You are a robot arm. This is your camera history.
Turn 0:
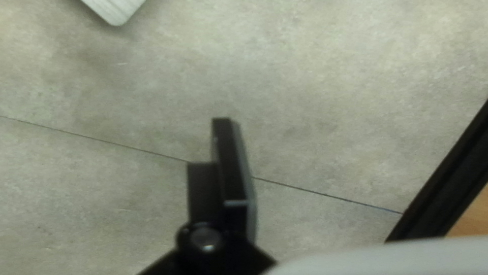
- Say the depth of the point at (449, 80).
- 298 mm
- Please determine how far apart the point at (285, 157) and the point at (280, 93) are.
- 42 mm
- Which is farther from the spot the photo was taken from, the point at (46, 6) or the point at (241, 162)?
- the point at (46, 6)
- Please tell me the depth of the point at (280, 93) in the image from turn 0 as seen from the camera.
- 283 mm
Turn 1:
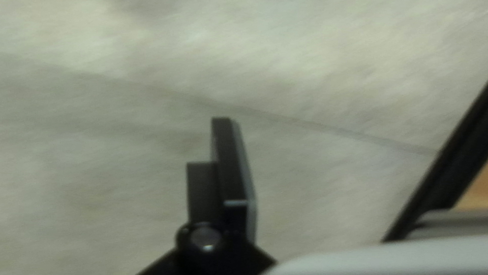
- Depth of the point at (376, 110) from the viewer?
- 339 mm
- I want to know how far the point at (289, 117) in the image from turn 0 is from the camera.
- 292 mm
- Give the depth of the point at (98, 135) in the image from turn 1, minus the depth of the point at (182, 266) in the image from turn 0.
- 206 mm
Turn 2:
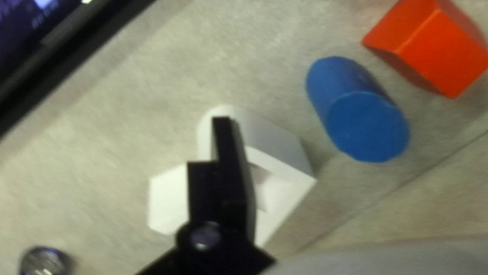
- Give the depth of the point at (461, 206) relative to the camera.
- 330 mm
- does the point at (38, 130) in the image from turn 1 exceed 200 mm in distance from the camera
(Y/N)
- Y
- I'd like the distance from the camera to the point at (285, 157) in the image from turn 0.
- 307 mm
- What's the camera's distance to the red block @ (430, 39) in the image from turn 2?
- 234 mm
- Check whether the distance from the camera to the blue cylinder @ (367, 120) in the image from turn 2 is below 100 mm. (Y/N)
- N
